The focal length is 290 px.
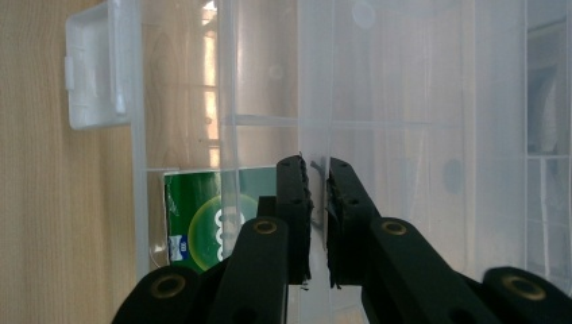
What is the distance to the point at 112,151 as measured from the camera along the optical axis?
228 millimetres

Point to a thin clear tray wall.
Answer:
[315,81]

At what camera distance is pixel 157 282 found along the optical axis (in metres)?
0.057

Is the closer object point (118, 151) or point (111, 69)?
point (111, 69)

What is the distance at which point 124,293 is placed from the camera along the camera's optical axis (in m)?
0.230

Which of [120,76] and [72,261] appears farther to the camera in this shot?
[72,261]

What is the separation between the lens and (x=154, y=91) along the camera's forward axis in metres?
0.242

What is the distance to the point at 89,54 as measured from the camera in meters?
0.174

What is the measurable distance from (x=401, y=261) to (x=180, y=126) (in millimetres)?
228

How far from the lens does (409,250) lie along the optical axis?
2.51 inches

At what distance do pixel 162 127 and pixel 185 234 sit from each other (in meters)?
0.109

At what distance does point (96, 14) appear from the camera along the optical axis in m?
0.167

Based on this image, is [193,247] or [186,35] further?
[186,35]

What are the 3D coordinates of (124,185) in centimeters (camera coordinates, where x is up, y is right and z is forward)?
(-1.8, -12.7, 23.2)

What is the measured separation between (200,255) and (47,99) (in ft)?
0.527

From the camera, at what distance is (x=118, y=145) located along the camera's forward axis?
0.230 metres

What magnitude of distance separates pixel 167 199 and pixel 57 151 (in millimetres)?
108

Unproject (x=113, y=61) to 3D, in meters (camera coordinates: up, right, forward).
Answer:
(0.050, -0.085, 0.144)
